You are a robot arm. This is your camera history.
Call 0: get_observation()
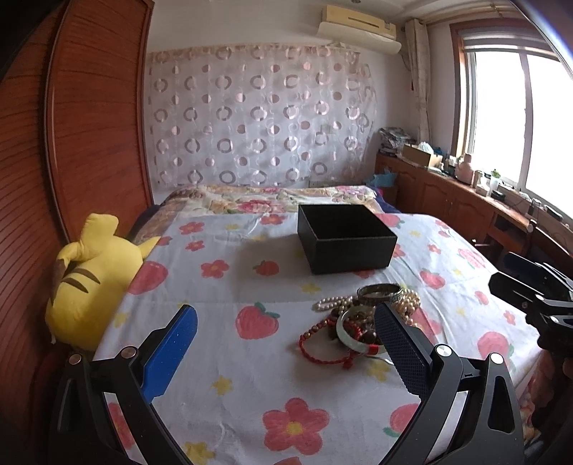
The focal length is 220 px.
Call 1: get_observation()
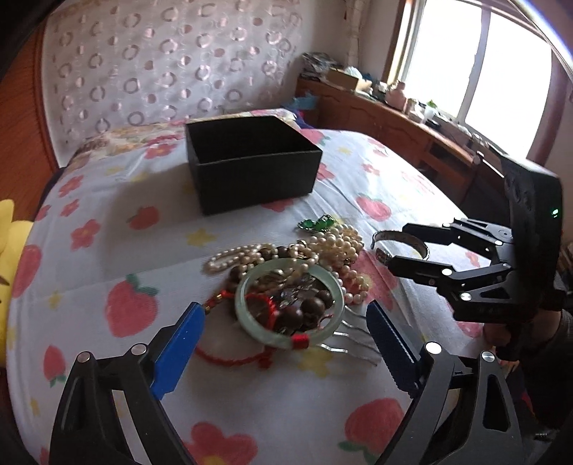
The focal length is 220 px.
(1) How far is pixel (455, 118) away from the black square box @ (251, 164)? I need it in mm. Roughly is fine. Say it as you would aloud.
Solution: One thousand eight hundred forty-three millimetres.
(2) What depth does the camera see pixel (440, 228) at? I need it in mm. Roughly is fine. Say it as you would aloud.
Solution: One hundred seventy-eight millimetres.
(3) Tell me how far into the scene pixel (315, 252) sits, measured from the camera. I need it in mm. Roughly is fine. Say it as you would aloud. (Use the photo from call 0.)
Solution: Two hundred eighty-seven millimetres.
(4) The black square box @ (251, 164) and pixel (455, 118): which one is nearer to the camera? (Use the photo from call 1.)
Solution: The black square box @ (251, 164).
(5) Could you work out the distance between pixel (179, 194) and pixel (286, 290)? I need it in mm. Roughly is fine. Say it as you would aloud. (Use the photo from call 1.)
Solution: One hundred sixty-six millimetres.
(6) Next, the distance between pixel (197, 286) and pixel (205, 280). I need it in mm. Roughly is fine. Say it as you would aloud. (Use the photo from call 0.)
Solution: Fifteen millimetres.
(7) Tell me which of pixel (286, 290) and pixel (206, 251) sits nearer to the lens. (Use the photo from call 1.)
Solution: Pixel (286, 290).
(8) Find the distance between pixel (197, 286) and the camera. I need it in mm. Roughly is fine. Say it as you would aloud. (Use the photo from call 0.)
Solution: Two hundred seventy-eight millimetres.
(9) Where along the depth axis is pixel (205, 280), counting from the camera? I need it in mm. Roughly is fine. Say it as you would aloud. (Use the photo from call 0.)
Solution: Two hundred eighty-eight millimetres.
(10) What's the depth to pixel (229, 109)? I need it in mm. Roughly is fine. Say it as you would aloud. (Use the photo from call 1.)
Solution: One thousand seven hundred seventy-four millimetres.
